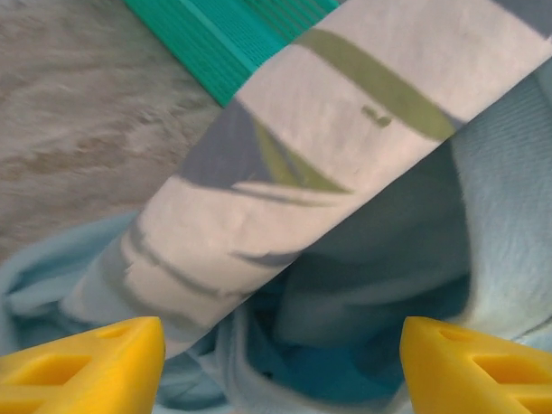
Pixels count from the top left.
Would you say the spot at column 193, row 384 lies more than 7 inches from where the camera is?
yes

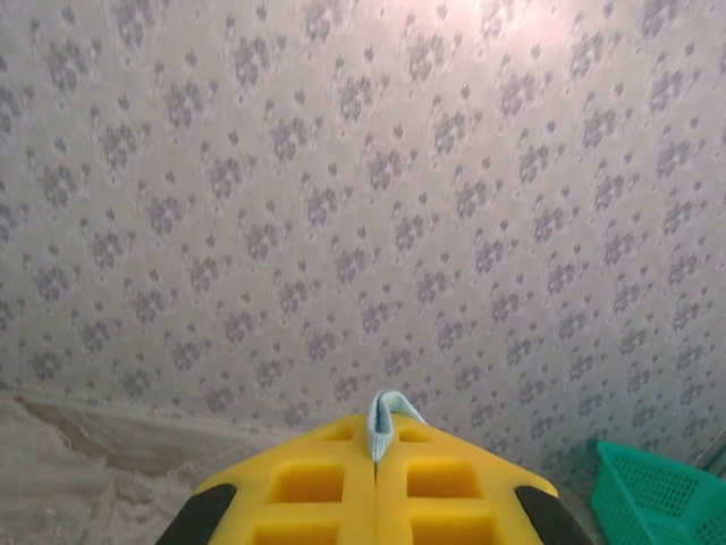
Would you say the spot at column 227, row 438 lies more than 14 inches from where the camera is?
yes

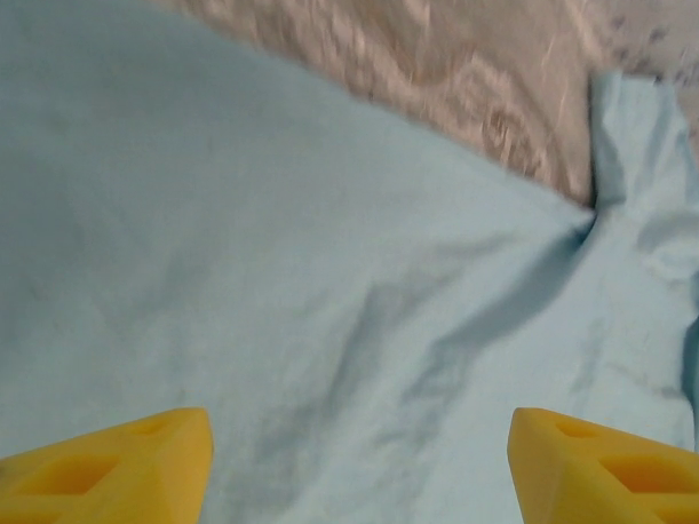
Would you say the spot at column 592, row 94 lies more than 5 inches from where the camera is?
yes

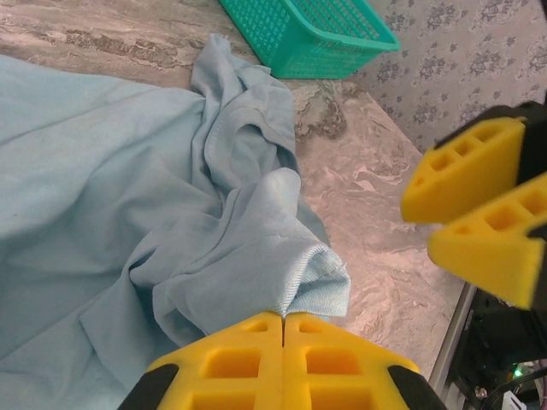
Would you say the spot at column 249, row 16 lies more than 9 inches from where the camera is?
yes

